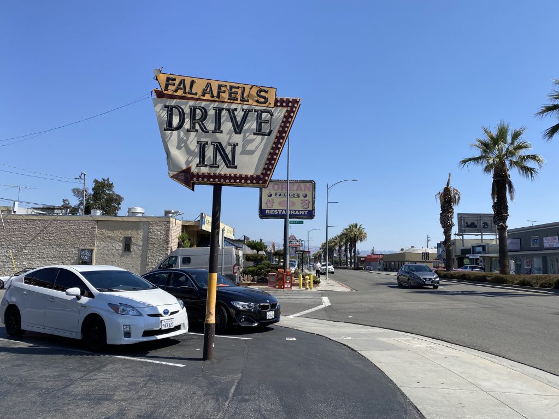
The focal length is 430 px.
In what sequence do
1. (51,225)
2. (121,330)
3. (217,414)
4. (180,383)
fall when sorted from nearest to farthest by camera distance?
1. (217,414)
2. (180,383)
3. (121,330)
4. (51,225)

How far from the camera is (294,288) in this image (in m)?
26.0

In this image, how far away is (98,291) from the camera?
24.8 ft

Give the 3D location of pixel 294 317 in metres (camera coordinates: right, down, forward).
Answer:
(0.45, 3.31, 13.11)

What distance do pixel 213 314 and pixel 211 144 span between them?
9.42 ft

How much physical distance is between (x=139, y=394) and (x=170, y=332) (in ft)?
7.92

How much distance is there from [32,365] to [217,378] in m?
2.87

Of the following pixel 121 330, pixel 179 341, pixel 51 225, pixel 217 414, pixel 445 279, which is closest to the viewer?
pixel 217 414

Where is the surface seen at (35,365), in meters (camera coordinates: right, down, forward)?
(-3.61, 2.31, 6.33)

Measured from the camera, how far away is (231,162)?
7.37m

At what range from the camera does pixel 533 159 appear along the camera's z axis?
29672 millimetres

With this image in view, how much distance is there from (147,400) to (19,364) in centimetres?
275

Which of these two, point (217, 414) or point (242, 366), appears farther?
point (242, 366)

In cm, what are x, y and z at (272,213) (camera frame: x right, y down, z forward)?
(-60, 36, 3556)

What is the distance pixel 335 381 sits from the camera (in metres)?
5.95

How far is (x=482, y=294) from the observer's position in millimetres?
22182

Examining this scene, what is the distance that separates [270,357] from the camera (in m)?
7.27

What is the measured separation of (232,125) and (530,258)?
44.1 metres

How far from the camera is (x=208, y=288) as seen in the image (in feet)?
22.5

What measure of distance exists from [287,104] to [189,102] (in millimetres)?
1728

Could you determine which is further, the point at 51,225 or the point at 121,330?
the point at 51,225

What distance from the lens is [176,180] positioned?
7.34m
